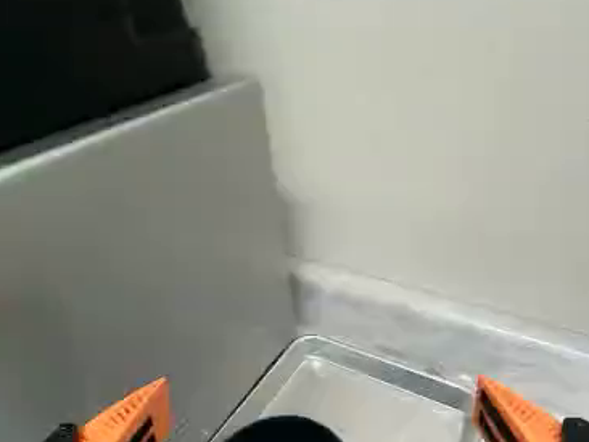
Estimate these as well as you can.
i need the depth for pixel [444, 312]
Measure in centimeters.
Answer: About 39.9 cm.
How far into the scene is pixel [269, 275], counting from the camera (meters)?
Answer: About 0.401 m.
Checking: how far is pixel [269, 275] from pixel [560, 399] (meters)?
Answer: About 0.328 m.
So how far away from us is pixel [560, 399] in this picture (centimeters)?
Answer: About 35.1 cm.
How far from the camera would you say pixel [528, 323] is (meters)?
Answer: About 0.366 m.
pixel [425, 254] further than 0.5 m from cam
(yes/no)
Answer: No.
